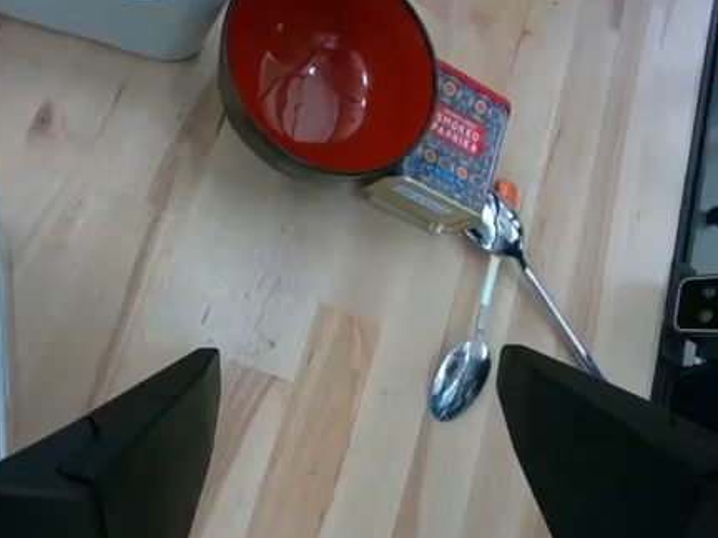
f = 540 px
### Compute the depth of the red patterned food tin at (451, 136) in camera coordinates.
About 12.4 inches.

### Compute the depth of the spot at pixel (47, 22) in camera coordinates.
About 10.2 inches.

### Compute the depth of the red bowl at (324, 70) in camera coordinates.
About 11.6 inches.

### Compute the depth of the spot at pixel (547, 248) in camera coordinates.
About 15.5 inches.

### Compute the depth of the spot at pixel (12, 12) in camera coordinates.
About 9.9 inches.

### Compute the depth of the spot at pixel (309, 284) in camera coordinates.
About 12.3 inches.

